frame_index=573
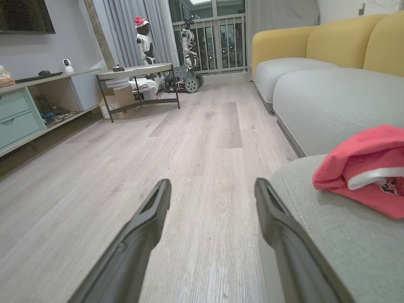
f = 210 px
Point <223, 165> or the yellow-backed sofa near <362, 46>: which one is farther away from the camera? Farther: the yellow-backed sofa near <362, 46>
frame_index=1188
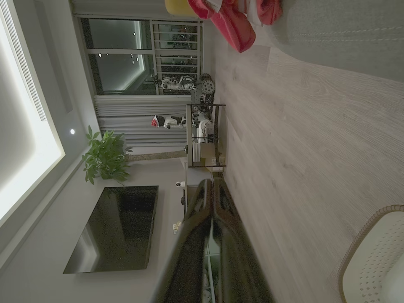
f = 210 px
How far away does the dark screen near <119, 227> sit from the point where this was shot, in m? Estimated at 2.50 m.
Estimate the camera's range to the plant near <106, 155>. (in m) Roughly 3.71 m.
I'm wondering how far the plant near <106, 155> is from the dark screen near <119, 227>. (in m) Roughly 1.61 m.
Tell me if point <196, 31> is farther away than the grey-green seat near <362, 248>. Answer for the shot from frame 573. Yes
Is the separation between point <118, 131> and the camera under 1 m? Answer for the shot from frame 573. No
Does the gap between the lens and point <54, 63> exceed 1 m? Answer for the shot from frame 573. Yes
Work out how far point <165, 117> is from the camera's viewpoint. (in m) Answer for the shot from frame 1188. Estimated at 3.67 m.
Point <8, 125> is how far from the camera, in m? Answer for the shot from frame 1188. Maybe 2.80 m.
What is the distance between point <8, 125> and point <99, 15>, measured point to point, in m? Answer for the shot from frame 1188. Looks like 2.09 m.
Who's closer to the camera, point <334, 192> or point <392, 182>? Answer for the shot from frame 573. I'd say point <392, 182>.
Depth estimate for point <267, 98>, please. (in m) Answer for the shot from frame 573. It's about 1.79 m away.
